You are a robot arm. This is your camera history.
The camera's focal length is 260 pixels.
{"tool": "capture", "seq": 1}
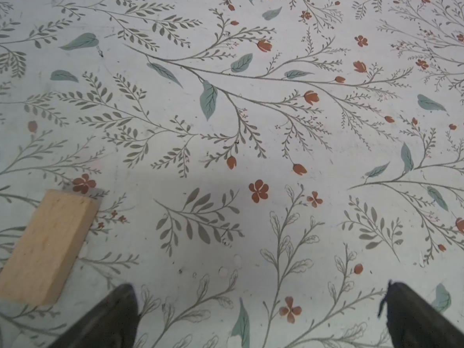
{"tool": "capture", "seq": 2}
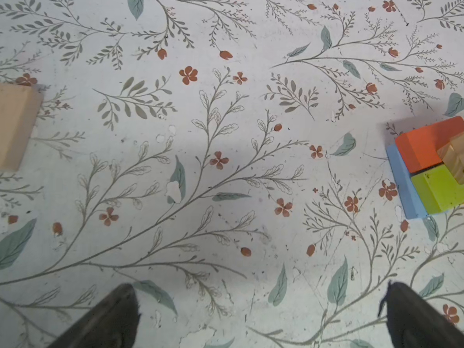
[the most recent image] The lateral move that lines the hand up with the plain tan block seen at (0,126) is 18 cm to the left.
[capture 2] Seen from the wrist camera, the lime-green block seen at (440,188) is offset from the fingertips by 14 cm to the right.
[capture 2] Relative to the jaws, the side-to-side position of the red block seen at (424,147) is 13 cm to the right.
